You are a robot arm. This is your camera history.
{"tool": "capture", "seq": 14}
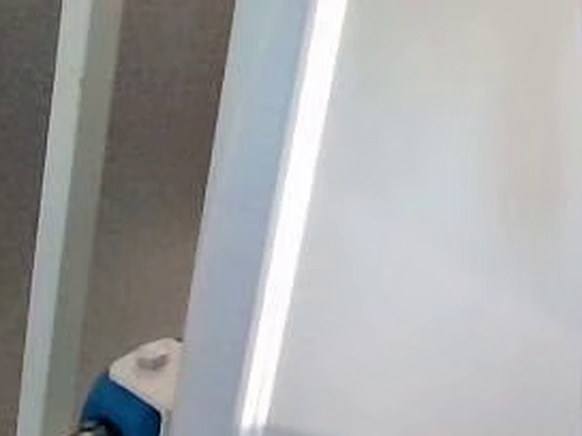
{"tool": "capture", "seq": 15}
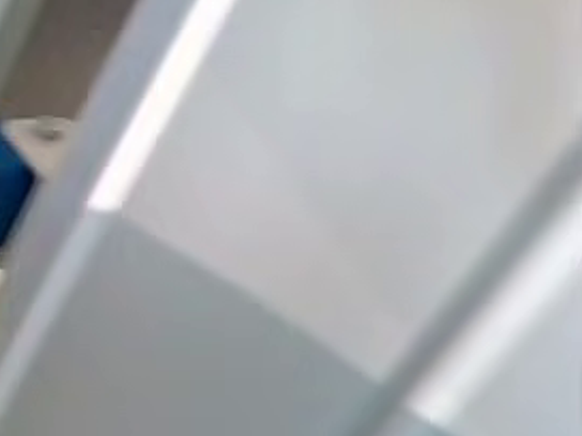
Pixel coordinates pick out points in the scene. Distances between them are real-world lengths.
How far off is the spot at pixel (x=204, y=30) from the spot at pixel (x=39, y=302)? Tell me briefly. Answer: Looks like 0.114 metres.
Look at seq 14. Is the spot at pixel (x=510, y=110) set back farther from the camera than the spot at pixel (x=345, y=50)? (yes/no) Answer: no
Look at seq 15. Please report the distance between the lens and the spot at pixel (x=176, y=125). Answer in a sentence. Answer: It's about 0.225 metres away.
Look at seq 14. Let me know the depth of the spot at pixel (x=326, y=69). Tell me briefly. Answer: Roughly 0.184 metres.
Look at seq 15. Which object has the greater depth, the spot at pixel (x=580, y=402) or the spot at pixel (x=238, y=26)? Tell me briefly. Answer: The spot at pixel (x=238, y=26), I'd say.
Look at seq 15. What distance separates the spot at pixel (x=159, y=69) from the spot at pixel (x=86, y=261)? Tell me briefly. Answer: Roughly 0.074 metres.
